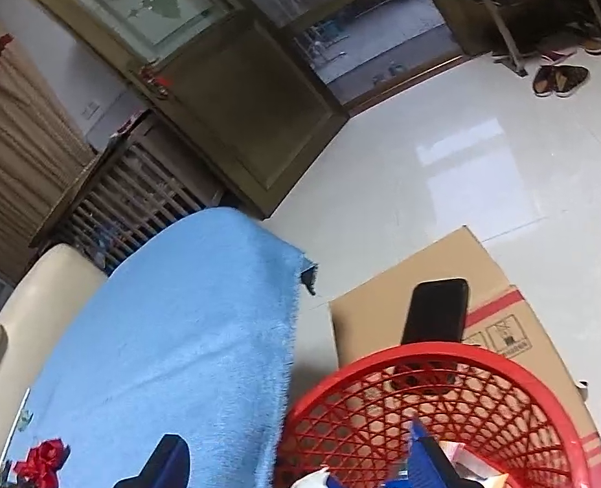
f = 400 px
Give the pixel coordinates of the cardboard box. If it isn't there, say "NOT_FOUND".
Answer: <418, 278>
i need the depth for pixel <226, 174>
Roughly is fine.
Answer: Approximately 7 feet.
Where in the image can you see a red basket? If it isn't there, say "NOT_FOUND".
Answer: <535, 389>
